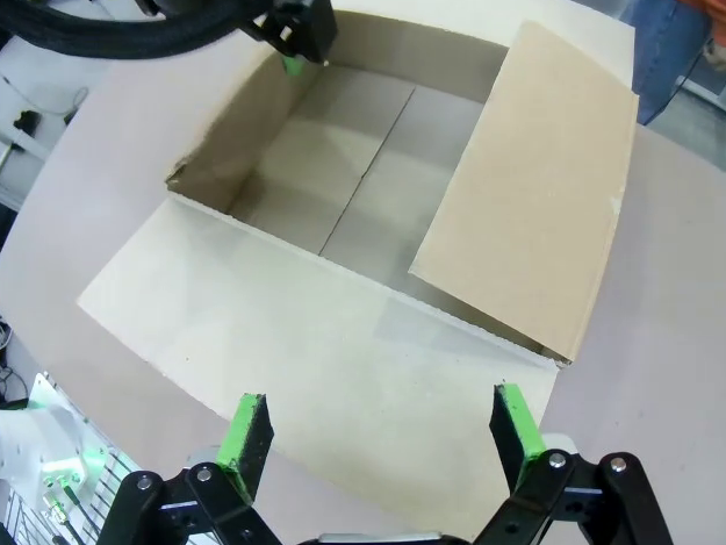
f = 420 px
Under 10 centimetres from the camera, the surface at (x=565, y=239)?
no
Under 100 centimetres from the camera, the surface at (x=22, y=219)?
yes
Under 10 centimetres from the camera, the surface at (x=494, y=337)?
no
